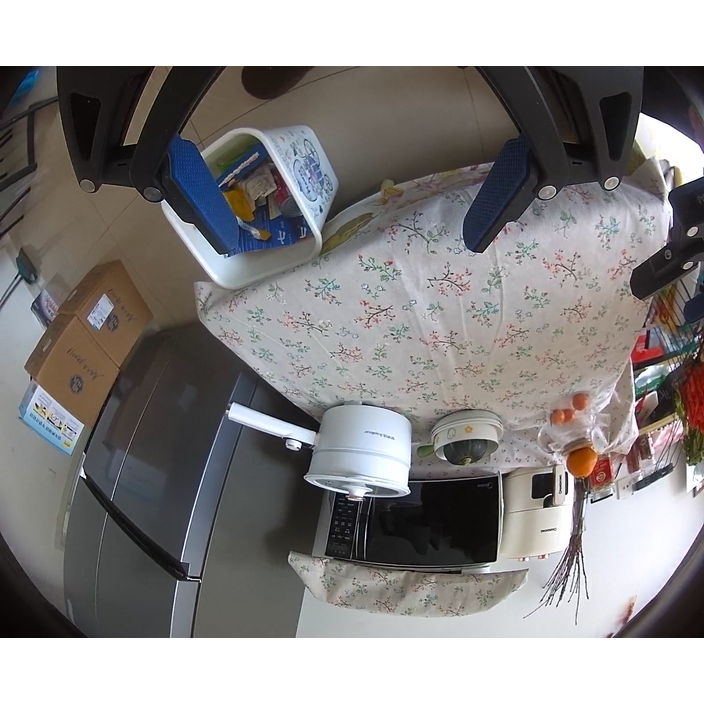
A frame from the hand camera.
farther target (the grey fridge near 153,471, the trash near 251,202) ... The grey fridge
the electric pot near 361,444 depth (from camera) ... 496 millimeters
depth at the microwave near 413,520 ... 550 millimeters
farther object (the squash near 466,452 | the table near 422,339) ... The squash
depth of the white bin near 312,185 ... 378 millimeters
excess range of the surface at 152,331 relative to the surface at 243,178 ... 698 millimeters
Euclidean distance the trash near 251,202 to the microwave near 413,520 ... 795 millimeters
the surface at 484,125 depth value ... 374 millimeters
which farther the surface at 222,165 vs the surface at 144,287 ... The surface at 144,287
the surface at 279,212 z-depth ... 424 millimeters
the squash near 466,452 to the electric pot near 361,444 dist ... 222 millimeters
